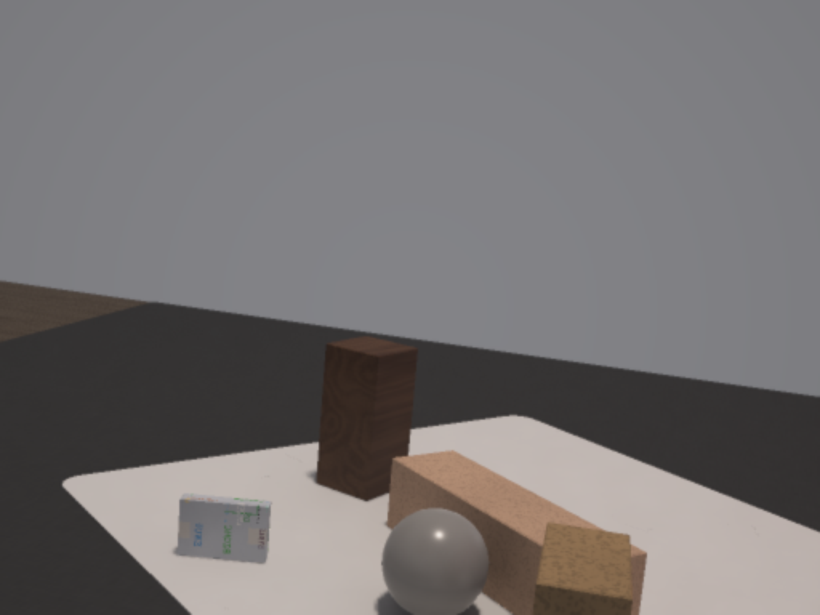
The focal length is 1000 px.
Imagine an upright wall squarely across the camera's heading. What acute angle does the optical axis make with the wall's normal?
10 degrees.
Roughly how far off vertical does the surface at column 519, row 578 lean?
0 degrees.
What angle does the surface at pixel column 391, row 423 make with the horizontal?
90 degrees.
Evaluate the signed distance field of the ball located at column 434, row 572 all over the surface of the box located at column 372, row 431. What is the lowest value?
131 mm.
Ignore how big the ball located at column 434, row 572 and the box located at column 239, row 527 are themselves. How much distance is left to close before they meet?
76 mm.
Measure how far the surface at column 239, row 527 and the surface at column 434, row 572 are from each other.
131 mm.
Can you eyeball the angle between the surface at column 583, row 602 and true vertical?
0 degrees.
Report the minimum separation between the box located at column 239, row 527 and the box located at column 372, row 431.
115 mm.
